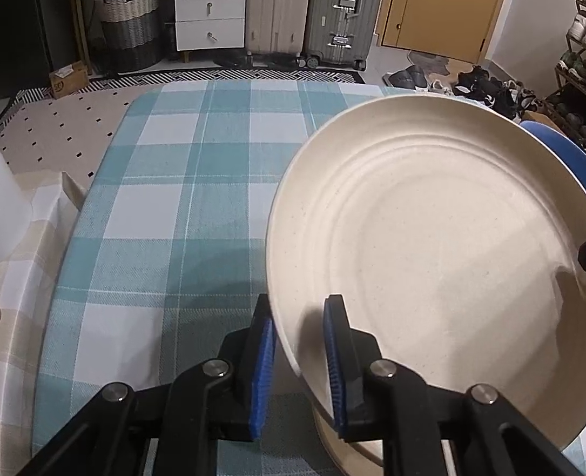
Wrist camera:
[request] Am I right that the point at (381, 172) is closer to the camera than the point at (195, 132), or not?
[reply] yes
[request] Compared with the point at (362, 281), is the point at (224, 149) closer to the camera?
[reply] no
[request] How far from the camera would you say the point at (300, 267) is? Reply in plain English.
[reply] It's roughly 154mm from the lens.
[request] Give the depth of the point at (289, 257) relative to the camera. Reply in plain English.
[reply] Approximately 151mm.
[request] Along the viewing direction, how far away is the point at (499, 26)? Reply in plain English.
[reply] 2232mm.
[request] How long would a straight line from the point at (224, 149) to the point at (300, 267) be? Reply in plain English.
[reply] Close to 377mm.
